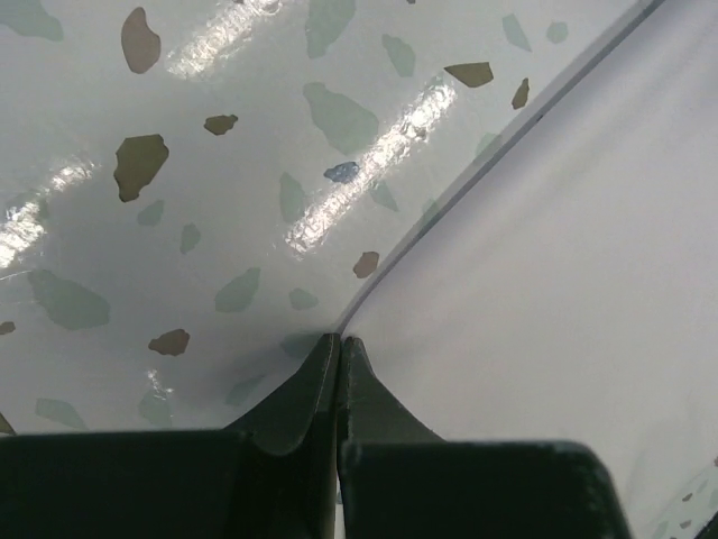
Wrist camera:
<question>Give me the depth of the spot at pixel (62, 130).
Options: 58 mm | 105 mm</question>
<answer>105 mm</answer>
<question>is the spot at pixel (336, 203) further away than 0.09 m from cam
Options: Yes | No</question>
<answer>Yes</answer>
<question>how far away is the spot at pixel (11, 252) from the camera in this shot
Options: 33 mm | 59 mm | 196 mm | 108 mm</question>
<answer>108 mm</answer>
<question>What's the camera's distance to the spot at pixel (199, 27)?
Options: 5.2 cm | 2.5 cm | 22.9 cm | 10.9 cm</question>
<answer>10.9 cm</answer>
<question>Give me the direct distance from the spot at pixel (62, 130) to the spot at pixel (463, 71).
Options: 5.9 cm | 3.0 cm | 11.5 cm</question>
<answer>11.5 cm</answer>
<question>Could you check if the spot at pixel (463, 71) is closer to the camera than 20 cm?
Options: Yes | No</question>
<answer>Yes</answer>
